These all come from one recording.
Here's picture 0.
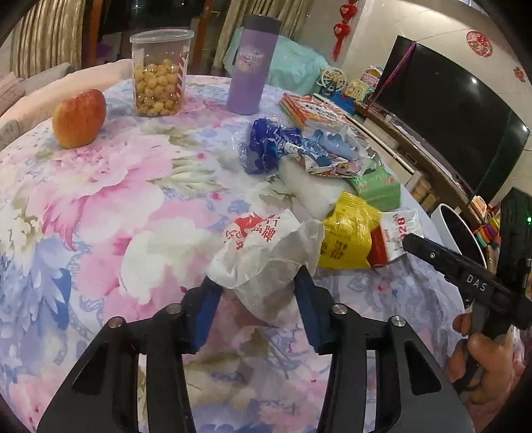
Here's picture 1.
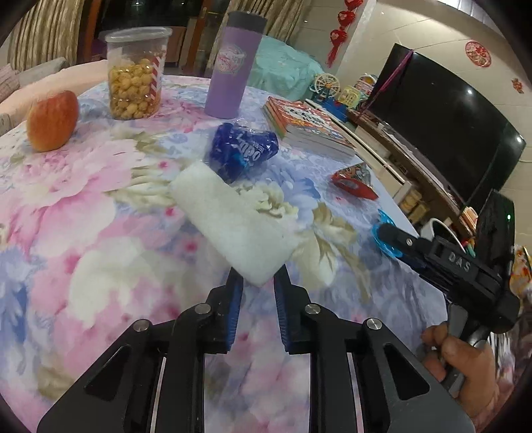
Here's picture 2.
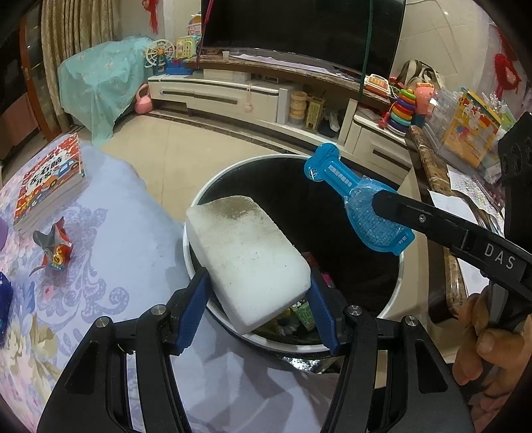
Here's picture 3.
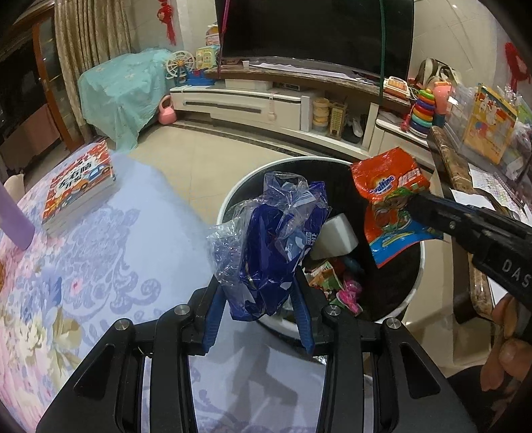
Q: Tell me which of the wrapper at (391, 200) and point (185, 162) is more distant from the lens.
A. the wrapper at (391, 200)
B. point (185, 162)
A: B. point (185, 162)
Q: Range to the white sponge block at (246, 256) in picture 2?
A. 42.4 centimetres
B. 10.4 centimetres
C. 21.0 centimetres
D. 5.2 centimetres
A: B. 10.4 centimetres
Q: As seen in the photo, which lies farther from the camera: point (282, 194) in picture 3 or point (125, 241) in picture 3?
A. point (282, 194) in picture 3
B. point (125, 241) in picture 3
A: B. point (125, 241) in picture 3
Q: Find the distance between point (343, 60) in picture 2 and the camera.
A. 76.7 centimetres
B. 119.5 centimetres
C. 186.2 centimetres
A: A. 76.7 centimetres
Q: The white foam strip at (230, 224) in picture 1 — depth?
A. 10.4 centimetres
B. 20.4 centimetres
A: A. 10.4 centimetres
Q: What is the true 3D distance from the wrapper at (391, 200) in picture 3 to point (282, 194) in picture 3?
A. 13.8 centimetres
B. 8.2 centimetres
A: B. 8.2 centimetres
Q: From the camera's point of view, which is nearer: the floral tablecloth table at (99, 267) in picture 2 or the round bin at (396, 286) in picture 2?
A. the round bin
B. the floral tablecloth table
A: A. the round bin
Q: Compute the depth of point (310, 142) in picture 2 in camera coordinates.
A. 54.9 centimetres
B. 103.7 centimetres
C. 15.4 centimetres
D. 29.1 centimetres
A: B. 103.7 centimetres
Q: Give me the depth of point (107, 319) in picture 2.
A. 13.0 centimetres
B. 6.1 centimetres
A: B. 6.1 centimetres
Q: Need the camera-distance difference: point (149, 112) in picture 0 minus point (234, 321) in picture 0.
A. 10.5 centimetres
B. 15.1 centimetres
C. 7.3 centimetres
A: B. 15.1 centimetres
